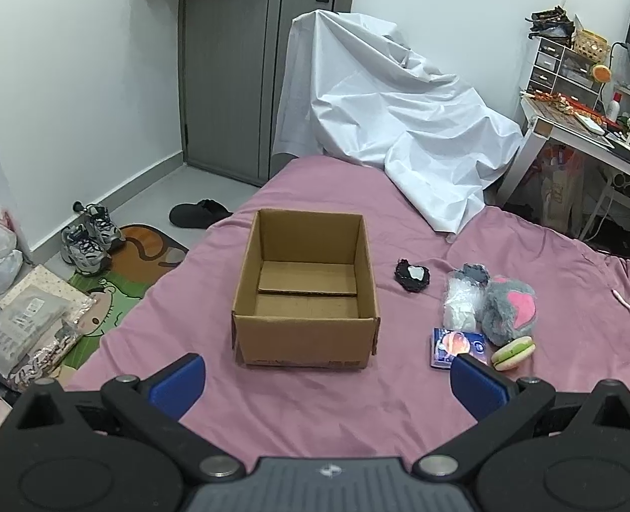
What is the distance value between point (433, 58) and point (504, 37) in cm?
24.7

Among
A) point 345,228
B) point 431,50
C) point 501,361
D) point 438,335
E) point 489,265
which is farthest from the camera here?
point 431,50

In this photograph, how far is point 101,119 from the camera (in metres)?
1.210

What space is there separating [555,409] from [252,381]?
38.2cm

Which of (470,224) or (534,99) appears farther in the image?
(534,99)

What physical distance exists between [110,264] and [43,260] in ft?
1.008

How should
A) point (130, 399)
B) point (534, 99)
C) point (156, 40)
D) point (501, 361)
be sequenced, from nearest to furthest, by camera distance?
point (130, 399) < point (501, 361) < point (534, 99) < point (156, 40)

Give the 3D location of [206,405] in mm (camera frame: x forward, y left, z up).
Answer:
(384, 123, -166)

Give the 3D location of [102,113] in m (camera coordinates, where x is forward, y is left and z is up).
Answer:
(1.201, 0.819, 0.551)

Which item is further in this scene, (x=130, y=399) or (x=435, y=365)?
(x=435, y=365)

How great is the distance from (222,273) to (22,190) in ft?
3.349

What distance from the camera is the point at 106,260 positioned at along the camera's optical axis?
1124mm

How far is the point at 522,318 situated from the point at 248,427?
36.0 centimetres

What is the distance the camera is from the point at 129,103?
1305mm

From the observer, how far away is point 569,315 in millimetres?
520

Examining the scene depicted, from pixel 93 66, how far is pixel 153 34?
12.48 inches

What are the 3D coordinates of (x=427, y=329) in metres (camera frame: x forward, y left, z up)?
(0.488, -0.153, -0.100)

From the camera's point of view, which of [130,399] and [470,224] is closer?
[130,399]

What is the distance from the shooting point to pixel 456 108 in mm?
883

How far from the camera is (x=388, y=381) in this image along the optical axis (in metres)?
0.423

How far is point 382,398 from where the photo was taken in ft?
1.334

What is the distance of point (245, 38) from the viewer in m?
1.278

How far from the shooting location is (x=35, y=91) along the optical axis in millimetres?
893
